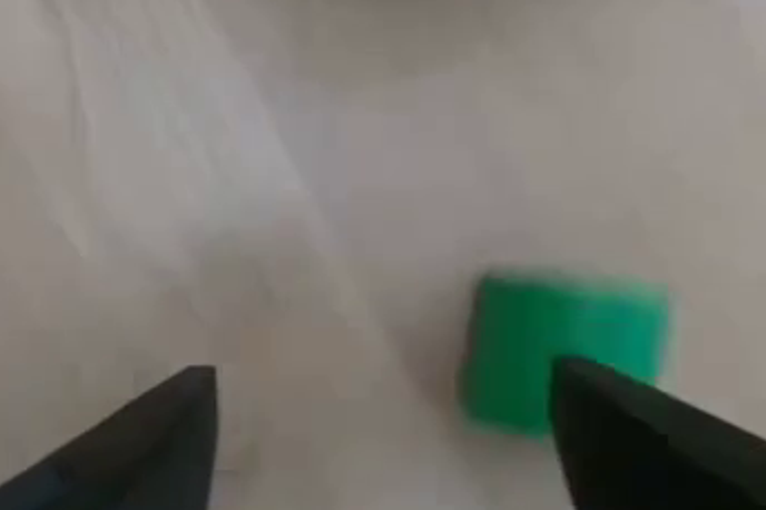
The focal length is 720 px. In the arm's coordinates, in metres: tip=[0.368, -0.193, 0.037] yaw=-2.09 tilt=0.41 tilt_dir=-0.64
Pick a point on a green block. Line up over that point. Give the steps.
Green block: at (551, 317)
Where the gripper would land: (353, 369)
Gap right in the picture: about 0.036 m
Gap up in the picture: about 0.011 m
Picture right, in the arm's axes = (cos(yaw), sin(yaw)) = (cos(-2.09), sin(-2.09)) = (-0.496, -0.868)
Picture up, in the arm's axes = (-sin(yaw), cos(yaw)) = (0.868, -0.496)
Move = gap right * picture right + gap up * picture up = 0.036 * (-0.496, -0.868) + 0.011 * (0.868, -0.496) = (-0.008, -0.037) m
Target = tip + move = (0.368, -0.193) + (-0.008, -0.037) = (0.360, -0.230) m
Length of the move = sqrt((-0.008)^2 + (-0.037)^2) = 0.038 m
Already lined up (within 0.02 m)? 0.038 >= 0.02, so no
